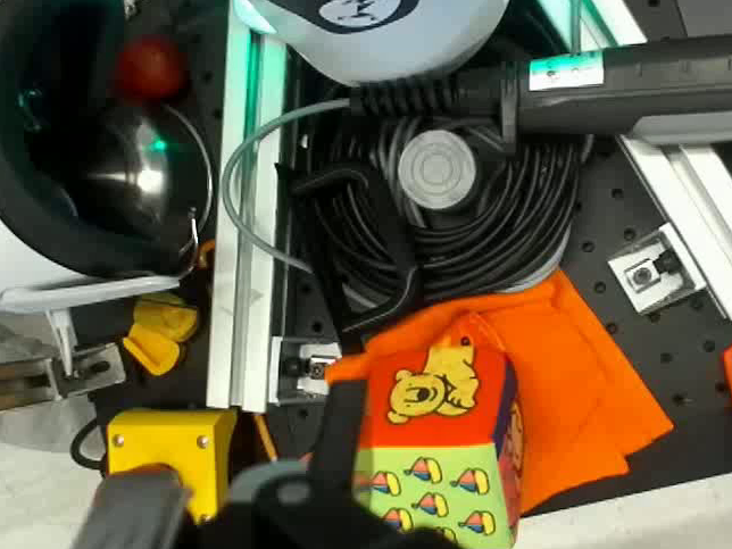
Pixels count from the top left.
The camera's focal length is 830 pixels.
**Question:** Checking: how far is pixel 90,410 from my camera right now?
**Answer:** 61.6cm

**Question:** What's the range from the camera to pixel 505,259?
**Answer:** 48.3cm

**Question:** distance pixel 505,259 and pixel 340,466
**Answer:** 37.1cm

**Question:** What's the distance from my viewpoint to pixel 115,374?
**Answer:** 59.0cm

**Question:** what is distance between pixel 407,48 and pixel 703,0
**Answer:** 20.9cm

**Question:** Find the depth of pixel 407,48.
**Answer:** 39.7cm

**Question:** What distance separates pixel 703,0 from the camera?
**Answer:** 48.7cm

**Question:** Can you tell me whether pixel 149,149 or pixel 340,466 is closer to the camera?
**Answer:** pixel 340,466

